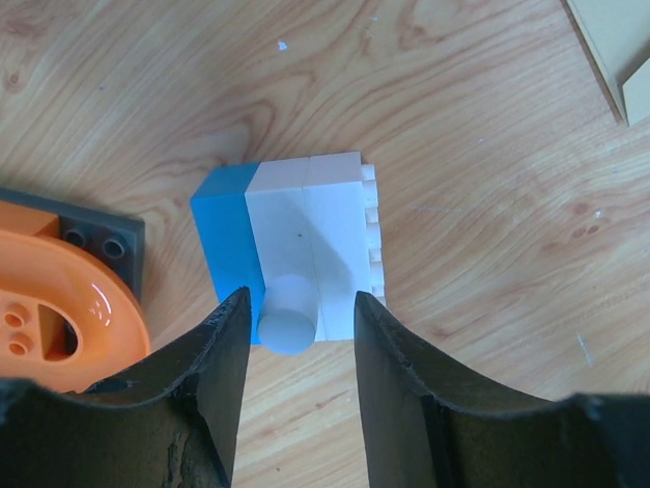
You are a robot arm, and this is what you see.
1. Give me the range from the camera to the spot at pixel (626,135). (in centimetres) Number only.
16.2
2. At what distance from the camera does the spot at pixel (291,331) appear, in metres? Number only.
0.147
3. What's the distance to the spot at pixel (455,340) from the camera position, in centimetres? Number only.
21.0
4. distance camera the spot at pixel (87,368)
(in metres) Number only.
0.192
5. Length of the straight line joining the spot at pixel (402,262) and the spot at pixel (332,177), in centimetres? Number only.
6.0
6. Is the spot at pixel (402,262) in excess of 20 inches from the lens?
No
